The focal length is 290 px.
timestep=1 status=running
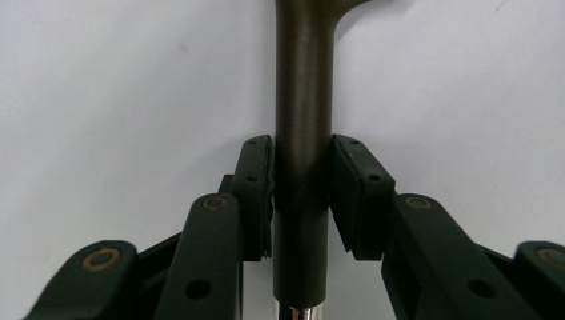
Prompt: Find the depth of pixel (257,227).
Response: Roughly 7.2 cm from the viewpoint.

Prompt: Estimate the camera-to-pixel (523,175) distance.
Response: About 10.8 cm from the camera.

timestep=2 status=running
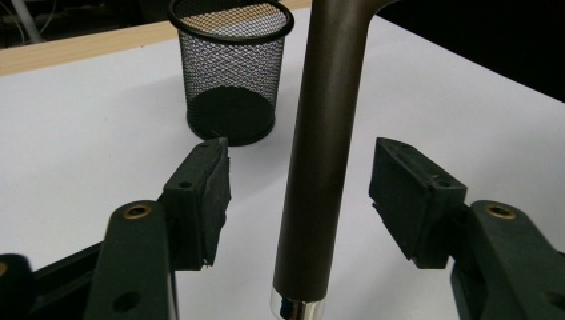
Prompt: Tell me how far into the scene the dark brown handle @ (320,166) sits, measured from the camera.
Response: Depth: 8.7 cm.

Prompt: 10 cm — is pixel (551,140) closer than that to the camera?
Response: no

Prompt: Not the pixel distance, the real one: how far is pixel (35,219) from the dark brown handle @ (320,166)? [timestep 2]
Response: 20.2 cm

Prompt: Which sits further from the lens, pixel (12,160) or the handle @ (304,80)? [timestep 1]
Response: Looks like pixel (12,160).

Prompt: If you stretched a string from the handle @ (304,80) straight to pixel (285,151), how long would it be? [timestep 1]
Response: approx 2.1 cm

